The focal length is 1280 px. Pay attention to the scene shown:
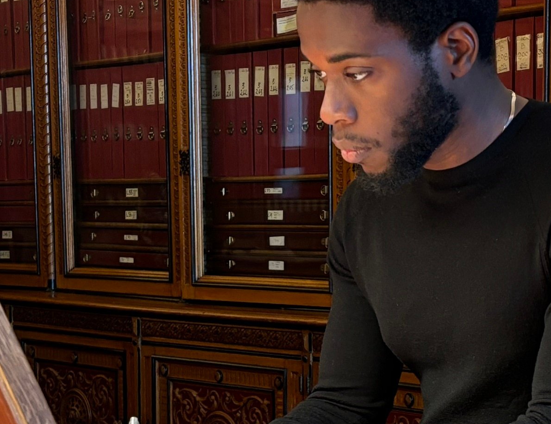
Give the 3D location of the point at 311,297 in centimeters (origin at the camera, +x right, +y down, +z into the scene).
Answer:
(10, 23, 340)

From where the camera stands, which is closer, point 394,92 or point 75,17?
point 394,92

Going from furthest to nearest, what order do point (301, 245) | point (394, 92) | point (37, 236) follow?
point (37, 236) > point (301, 245) > point (394, 92)

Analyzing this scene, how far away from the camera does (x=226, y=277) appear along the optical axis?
12.0 feet

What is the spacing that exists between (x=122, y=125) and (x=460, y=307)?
2.63m

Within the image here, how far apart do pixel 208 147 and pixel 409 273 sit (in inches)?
88.6

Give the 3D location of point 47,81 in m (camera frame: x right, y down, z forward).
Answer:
(-0.74, -0.42, 4.20)

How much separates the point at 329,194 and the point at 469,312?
1.96 meters

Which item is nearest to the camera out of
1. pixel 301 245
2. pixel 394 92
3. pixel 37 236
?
pixel 394 92

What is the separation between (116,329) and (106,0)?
1.04m

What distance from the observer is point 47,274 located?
13.9 ft

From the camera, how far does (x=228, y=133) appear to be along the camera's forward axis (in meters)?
3.74

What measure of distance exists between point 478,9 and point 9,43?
3.12 meters

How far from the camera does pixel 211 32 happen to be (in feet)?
12.3

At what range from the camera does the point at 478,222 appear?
1.52 metres

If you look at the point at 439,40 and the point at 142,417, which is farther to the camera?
the point at 142,417

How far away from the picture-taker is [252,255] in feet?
12.0

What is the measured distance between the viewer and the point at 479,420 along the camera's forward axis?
1.49 m

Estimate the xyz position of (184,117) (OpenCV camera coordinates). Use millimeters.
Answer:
(-266, -274, 3766)

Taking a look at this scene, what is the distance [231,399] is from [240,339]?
0.59ft

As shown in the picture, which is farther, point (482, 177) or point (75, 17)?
point (75, 17)

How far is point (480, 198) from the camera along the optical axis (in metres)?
1.53

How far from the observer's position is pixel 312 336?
3.28 m
